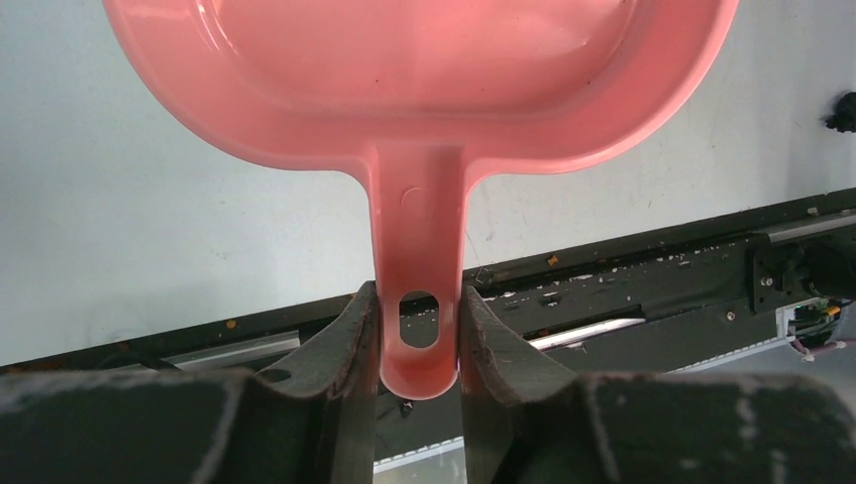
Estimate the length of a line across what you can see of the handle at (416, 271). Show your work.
True span ~ 2.6 cm
Edges: (376, 271), (461, 271)
Span in pixels = 461 - 376 = 85 px
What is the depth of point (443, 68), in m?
0.125
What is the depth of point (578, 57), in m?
0.121
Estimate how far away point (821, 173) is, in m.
0.476
